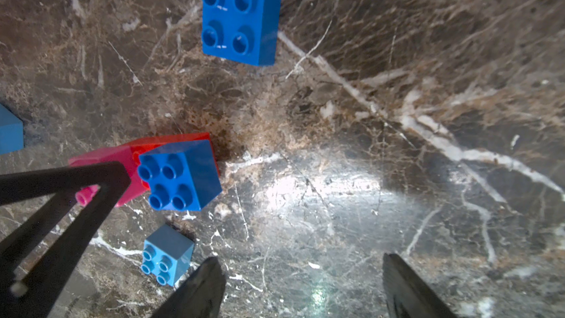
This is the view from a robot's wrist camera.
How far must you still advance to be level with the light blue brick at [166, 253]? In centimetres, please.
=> around 5.5 centimetres
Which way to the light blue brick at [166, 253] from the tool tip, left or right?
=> left
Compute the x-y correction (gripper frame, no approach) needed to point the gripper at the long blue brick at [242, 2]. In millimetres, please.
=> 28 millimetres left, 95 millimetres up
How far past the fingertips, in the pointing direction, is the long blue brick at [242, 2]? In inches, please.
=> around 2.0 inches
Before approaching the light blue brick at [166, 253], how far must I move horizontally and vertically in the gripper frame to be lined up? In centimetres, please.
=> 10.7 centimetres left, 6.3 centimetres down
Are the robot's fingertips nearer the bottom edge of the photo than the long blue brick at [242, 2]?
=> yes
